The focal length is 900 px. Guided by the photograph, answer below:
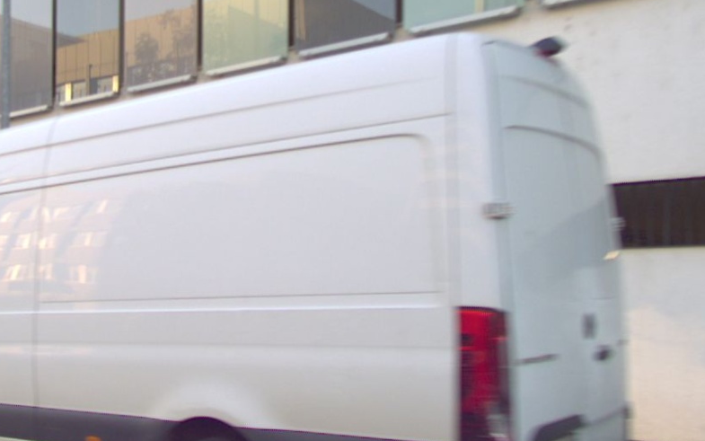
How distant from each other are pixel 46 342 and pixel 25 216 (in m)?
0.82

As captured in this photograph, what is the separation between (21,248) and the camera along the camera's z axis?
5367 millimetres

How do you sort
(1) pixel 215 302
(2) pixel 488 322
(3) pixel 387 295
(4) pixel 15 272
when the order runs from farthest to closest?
(4) pixel 15 272 → (1) pixel 215 302 → (3) pixel 387 295 → (2) pixel 488 322

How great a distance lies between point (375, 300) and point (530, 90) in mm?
1131

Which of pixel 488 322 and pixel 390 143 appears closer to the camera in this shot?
pixel 488 322

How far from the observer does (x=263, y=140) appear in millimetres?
4544

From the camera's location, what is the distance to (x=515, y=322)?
387cm

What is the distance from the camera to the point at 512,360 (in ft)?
12.6

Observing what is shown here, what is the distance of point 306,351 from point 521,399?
975mm

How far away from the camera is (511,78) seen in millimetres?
4128

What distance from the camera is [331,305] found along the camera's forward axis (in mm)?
4188

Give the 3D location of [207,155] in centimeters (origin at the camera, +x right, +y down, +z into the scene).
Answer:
(-77, -34, 471)

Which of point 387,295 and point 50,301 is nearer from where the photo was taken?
point 387,295

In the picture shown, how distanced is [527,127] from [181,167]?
177cm

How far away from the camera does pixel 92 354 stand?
4.94m

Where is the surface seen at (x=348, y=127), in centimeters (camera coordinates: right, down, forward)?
(-3, -42, 431)

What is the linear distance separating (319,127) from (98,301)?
5.41 feet

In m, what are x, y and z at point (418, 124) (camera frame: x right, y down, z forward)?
(0.27, -0.41, 4.14)

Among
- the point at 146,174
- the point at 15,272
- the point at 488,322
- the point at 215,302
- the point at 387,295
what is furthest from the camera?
the point at 15,272

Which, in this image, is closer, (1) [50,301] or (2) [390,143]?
(2) [390,143]

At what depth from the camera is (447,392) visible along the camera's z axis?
12.7 feet

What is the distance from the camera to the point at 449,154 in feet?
13.3

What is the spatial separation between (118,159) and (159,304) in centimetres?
89
